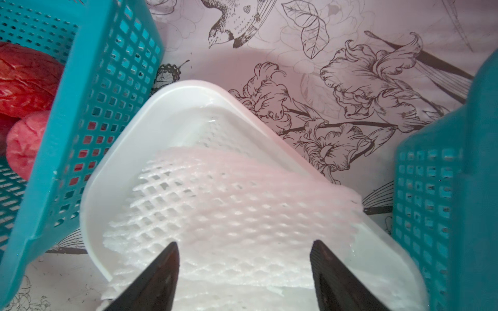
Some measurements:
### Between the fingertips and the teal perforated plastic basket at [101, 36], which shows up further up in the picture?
The teal perforated plastic basket at [101, 36]

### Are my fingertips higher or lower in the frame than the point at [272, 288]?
Higher

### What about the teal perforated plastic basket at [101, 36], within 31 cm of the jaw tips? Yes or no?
Yes

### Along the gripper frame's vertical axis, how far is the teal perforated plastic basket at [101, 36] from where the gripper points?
Up by 9.9 cm

